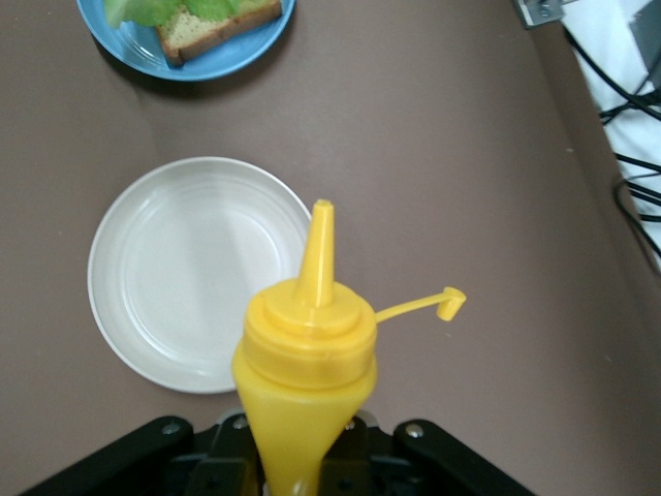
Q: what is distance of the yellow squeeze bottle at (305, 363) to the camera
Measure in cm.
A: 9.8
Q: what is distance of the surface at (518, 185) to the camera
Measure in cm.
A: 39.0
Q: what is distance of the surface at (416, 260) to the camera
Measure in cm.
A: 37.6
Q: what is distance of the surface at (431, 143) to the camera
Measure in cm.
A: 39.0
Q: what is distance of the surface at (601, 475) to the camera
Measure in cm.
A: 36.5
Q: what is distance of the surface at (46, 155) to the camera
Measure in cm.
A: 36.7
